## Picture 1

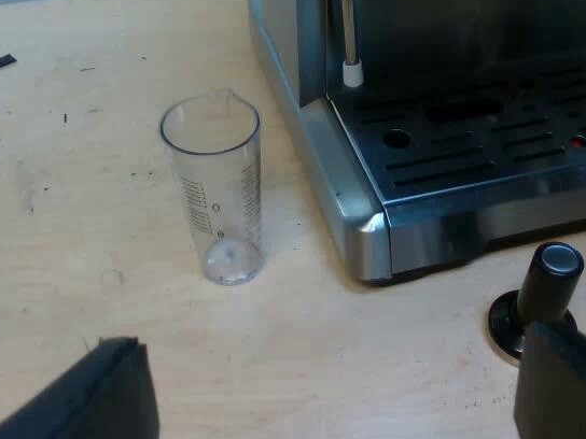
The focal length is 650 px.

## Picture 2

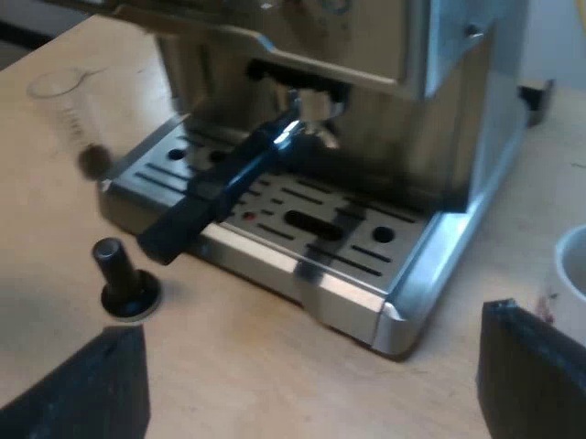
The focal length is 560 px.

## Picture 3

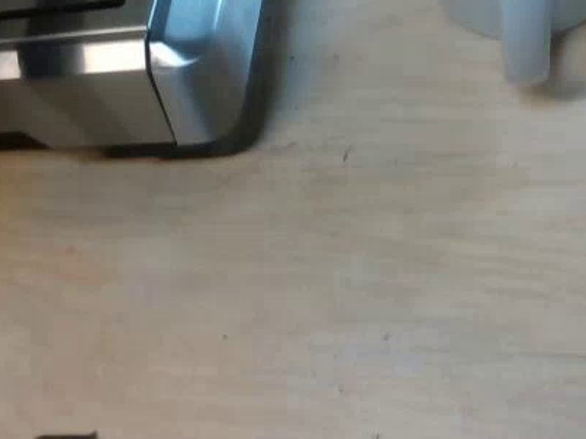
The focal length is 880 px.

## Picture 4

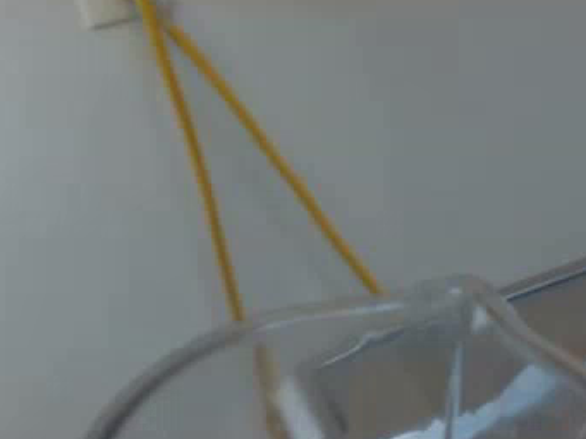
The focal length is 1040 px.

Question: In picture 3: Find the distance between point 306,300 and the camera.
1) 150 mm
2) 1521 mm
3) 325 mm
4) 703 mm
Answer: 3

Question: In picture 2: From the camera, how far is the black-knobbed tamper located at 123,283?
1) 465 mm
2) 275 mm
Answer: 1

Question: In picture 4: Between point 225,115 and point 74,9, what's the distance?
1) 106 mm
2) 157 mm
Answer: 2

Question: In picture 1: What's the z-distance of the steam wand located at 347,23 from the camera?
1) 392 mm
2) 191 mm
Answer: 1

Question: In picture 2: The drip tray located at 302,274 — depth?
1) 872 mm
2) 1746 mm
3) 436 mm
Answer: 3

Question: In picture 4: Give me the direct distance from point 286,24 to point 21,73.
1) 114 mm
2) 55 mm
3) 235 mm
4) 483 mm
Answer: 3

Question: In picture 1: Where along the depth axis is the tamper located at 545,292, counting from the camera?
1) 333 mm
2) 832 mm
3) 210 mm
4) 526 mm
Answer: 1

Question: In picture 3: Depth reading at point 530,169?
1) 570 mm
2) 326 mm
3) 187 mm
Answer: 2

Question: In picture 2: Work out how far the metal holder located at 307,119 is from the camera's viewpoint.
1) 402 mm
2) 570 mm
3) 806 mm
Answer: 1

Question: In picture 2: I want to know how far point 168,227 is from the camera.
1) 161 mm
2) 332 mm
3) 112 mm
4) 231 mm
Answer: 2

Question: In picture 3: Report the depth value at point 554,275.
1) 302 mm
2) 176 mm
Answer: 1

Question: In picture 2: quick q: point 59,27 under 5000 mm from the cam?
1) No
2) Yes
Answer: 2

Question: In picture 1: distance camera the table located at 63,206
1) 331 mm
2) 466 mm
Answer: 2

